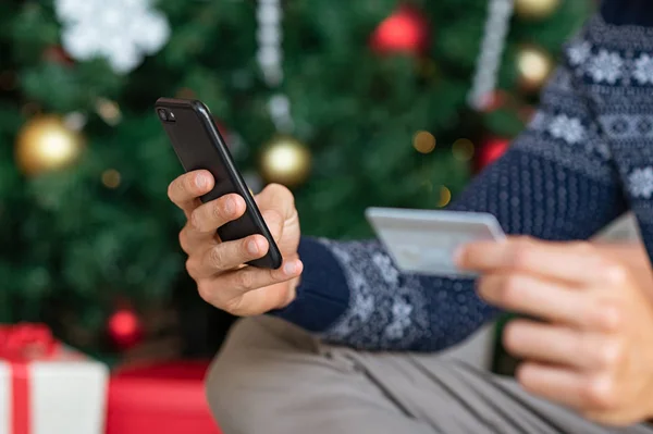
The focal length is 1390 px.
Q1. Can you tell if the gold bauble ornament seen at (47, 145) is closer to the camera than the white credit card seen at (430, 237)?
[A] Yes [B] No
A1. [B] No

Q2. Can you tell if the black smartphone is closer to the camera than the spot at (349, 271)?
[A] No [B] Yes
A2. [B] Yes

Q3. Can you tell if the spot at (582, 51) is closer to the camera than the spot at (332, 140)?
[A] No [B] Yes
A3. [B] Yes

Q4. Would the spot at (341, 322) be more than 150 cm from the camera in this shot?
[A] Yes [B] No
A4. [B] No

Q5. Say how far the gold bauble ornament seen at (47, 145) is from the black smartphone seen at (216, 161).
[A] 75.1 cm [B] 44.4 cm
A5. [A] 75.1 cm

